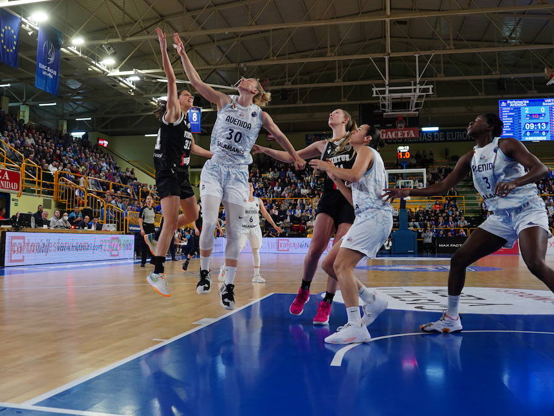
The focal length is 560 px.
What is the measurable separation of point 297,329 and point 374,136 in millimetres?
1759

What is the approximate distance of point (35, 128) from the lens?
2923 centimetres

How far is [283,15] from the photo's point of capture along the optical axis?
2385cm

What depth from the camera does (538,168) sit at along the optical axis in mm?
4326

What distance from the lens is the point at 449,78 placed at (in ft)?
84.0

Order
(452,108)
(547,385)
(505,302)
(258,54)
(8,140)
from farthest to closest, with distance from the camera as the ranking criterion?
(452,108), (258,54), (8,140), (505,302), (547,385)

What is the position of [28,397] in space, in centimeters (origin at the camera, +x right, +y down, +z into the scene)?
(-118, 90, 261)

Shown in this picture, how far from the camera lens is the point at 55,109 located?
3521 cm

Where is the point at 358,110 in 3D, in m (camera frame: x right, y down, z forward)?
(5.21, -6.37, 36.83)

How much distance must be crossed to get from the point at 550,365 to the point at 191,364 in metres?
2.15

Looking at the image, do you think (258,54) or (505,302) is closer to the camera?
(505,302)

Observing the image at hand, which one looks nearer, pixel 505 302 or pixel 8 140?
pixel 505 302

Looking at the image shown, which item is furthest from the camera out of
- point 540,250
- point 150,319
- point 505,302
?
point 505,302

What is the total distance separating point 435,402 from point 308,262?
2.76m

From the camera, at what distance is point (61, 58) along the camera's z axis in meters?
24.8

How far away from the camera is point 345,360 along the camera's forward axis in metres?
3.62

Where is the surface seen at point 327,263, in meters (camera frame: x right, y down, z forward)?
(0.44, 0.50, 5.14)

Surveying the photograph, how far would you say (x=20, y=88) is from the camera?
31258 mm

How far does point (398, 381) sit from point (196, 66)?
2409 centimetres

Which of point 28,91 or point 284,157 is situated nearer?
point 284,157

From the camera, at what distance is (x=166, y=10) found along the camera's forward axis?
2125 cm

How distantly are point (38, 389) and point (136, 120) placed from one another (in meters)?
38.0

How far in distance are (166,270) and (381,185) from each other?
8.99 m
